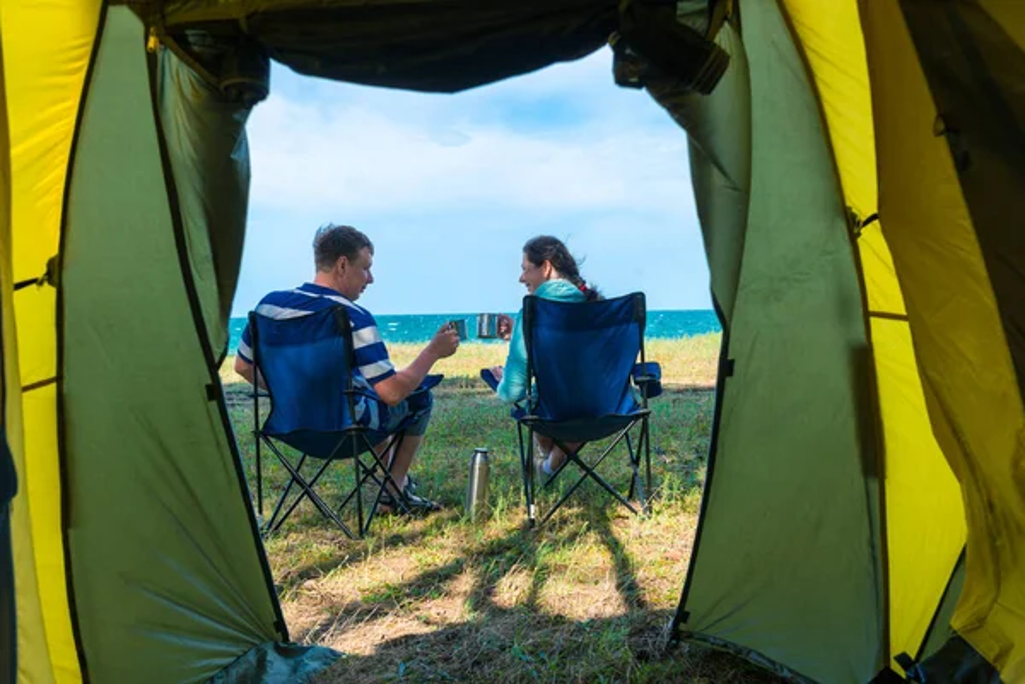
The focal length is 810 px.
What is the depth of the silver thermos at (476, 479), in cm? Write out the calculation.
Edge pixels: (479, 447), (474, 519)
Actual size across the line of sight ≈ 31.3 cm
Apparent size = √((479 − 474)² + (519 − 447)²) = 72 px
Depth = focal length × actual size ÷ apparent size = 810 × 31.3 ÷ 72 = 352.1 cm
